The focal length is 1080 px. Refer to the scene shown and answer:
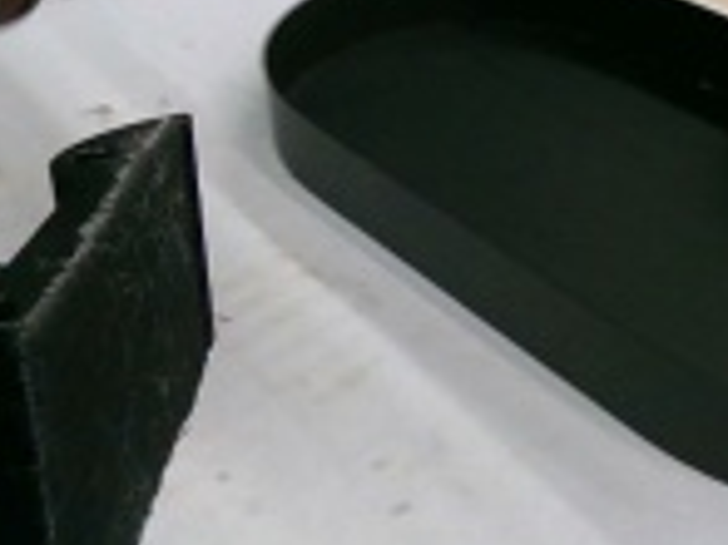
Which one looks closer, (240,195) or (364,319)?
(364,319)

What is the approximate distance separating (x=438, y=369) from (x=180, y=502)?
2.95 inches

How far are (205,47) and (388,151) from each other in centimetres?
11.7

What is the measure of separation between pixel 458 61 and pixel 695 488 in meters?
0.222

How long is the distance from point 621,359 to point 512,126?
0.146 meters

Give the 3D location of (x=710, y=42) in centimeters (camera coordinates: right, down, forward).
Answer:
(12.7, -8.4, 38.1)

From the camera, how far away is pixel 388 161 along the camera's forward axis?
368 millimetres

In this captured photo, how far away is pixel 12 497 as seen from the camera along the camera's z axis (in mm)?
77

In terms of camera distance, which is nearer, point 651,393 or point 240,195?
point 651,393

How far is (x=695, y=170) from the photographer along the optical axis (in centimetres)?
35.3

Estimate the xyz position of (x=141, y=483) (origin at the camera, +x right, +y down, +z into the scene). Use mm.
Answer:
(-19, 18, 96)

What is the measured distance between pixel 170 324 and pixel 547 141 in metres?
0.285

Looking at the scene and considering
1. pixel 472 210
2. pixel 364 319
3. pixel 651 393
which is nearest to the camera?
pixel 651 393

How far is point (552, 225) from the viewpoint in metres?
0.335

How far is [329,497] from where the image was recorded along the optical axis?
257mm

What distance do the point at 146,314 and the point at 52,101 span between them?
13.50 inches

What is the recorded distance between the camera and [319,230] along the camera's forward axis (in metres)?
0.342

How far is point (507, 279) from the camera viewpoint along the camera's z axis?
0.281m

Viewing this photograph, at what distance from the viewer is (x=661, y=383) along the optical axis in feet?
0.817

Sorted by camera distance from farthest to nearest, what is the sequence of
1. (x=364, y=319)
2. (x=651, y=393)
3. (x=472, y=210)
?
(x=472, y=210) → (x=364, y=319) → (x=651, y=393)

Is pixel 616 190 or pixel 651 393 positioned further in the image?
pixel 616 190

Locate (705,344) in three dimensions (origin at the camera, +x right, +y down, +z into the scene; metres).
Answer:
(0.093, 0.019, 0.286)

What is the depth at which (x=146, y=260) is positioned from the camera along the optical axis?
99 millimetres
